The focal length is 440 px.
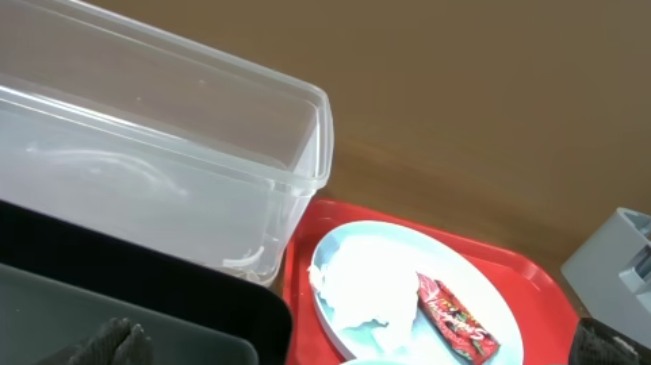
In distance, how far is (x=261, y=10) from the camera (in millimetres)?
535

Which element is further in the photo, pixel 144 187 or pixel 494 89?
pixel 494 89

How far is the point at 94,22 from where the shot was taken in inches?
15.85

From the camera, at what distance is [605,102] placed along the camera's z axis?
1.869 feet

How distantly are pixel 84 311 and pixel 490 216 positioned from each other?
1.531 ft

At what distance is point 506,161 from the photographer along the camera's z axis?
2.027 feet

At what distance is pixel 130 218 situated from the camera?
12.27 inches

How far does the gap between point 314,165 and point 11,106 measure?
18.7cm

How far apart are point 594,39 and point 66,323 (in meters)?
0.619

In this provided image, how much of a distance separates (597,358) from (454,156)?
559 mm

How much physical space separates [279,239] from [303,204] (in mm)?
47

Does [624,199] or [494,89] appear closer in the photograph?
[494,89]

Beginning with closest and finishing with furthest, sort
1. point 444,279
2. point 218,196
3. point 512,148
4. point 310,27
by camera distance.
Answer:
point 218,196
point 444,279
point 310,27
point 512,148

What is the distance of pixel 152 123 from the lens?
1.494ft

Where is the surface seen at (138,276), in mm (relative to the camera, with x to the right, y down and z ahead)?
(-114, 58, 279)

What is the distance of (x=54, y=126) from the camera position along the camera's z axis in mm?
275

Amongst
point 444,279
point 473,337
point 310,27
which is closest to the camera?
point 473,337

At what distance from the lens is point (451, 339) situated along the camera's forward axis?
33.4 centimetres

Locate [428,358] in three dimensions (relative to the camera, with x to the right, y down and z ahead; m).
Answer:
(0.077, 0.132, 0.321)

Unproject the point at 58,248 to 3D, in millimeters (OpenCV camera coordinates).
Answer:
(-160, 40, 276)

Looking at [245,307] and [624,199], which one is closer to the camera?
[245,307]

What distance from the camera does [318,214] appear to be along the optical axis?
1.390 feet

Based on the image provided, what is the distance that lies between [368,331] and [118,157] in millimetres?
210
